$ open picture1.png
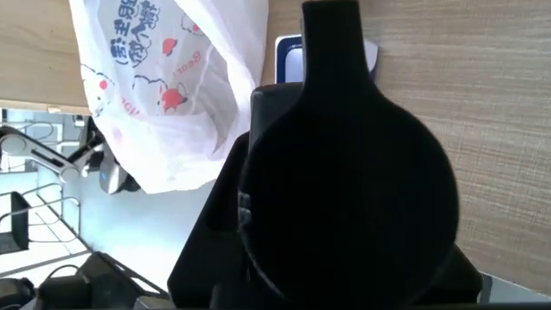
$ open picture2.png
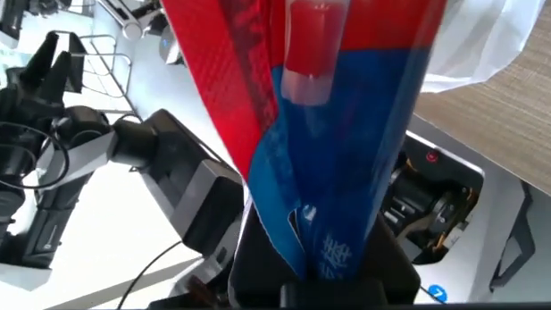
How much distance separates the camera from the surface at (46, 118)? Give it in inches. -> 17.8 in
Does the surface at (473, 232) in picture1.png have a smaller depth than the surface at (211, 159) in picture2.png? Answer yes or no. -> yes
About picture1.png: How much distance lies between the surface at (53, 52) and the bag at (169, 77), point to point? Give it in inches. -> 14.3 in
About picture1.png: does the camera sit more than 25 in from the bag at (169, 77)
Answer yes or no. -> no
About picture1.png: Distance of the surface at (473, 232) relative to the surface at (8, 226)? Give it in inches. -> 132.6 in
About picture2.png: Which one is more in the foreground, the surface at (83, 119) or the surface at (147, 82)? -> the surface at (83, 119)
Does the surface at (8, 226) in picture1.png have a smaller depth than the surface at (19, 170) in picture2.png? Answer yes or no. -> no
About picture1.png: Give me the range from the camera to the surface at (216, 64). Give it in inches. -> 18.5 in
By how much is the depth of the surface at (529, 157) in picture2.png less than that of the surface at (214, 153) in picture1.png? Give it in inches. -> 6.3 in
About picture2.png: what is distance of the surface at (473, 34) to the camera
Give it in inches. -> 11.3 in
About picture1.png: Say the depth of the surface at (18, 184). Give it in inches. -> 119.6 in
